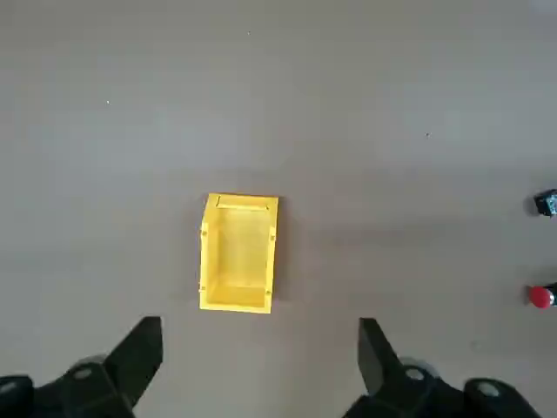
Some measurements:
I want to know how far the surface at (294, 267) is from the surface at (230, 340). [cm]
18.4 cm
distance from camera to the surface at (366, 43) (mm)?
535 mm
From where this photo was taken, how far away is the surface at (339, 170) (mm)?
570 mm
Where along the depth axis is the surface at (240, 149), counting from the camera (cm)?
56.6 cm
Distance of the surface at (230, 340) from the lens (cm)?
62.6 cm
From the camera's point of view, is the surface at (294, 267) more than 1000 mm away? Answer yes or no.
No
